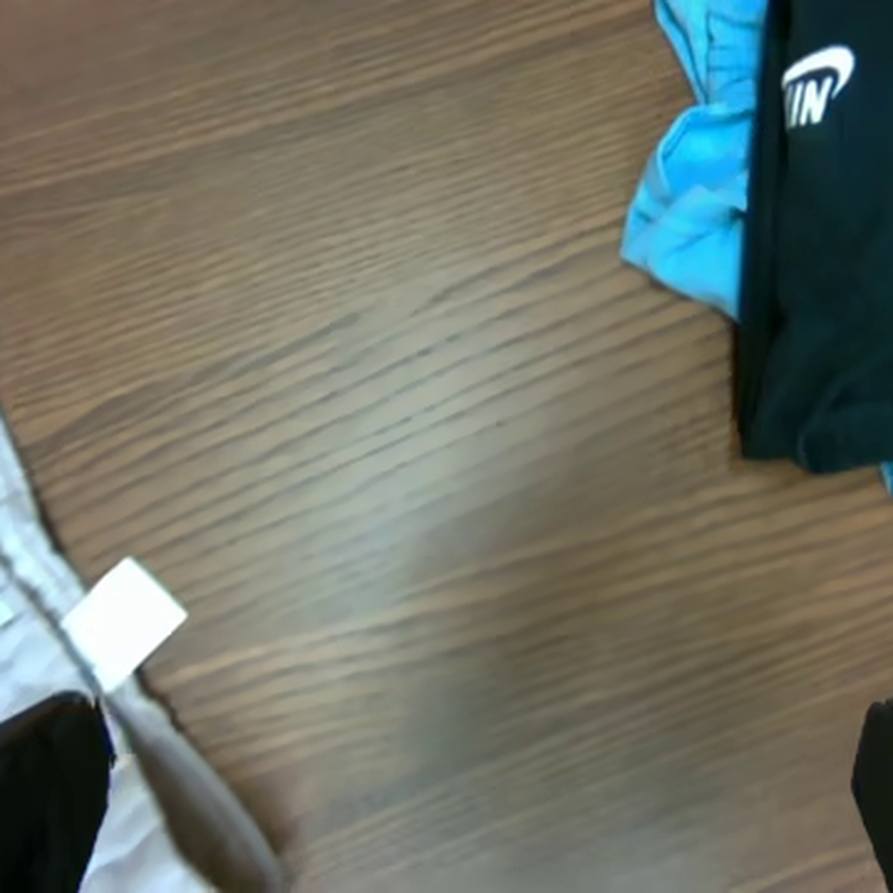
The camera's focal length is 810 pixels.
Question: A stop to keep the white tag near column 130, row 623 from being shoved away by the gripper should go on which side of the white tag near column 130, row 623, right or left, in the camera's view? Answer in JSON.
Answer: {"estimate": "left"}

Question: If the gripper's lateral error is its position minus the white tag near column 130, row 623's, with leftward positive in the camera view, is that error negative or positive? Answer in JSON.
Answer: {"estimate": "negative"}

